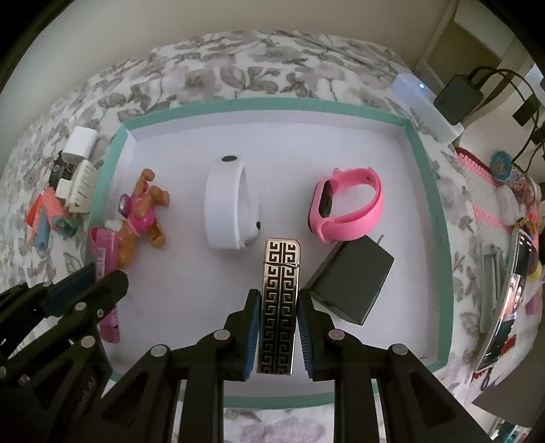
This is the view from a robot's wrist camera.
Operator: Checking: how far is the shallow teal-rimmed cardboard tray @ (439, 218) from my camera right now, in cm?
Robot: 13.6cm
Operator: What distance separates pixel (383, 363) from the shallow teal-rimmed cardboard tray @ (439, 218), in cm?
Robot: 13.6cm
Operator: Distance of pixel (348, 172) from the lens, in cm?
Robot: 14.4cm
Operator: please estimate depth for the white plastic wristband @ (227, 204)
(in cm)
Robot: 10.8cm
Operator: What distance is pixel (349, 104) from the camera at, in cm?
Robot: 15.0cm
